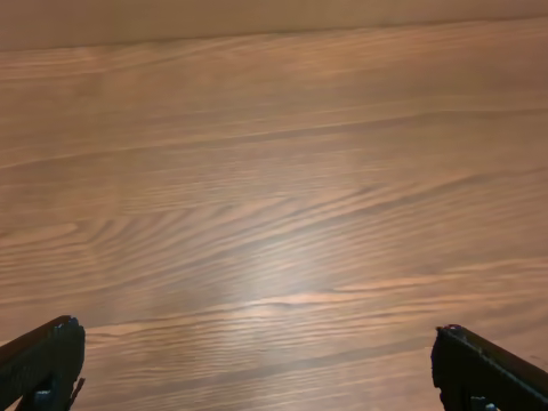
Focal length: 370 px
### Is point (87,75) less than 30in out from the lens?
Yep.

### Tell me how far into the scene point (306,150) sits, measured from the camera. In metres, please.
Depth: 0.497m.

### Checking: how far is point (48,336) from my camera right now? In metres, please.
Looks like 0.079m.

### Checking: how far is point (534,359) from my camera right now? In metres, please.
Approximately 0.450m.

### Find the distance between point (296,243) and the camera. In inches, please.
It's 18.0in away.

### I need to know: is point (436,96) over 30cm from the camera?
Yep.

